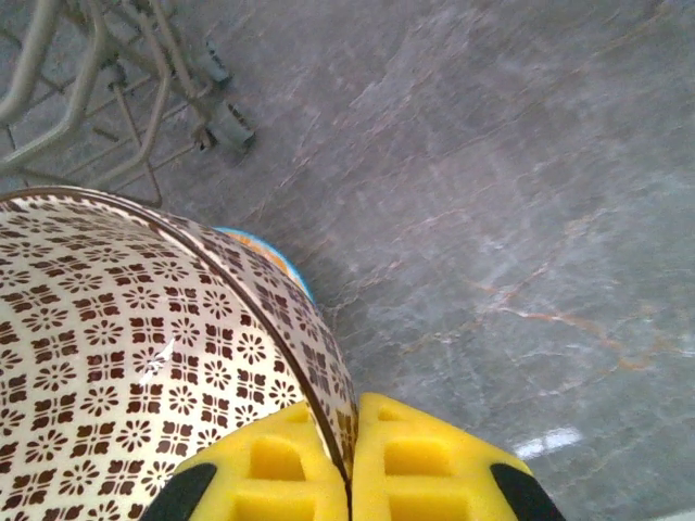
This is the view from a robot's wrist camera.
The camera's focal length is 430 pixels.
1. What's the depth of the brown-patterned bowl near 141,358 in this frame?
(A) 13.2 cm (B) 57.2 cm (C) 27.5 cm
A
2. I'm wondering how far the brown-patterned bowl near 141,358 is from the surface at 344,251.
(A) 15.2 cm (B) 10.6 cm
A
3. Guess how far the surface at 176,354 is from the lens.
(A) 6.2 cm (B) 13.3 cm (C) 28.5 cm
B
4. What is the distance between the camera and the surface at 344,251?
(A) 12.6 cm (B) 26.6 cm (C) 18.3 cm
B
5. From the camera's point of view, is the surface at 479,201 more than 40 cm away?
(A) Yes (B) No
B
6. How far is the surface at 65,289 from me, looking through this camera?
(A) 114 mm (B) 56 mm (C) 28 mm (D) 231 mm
A
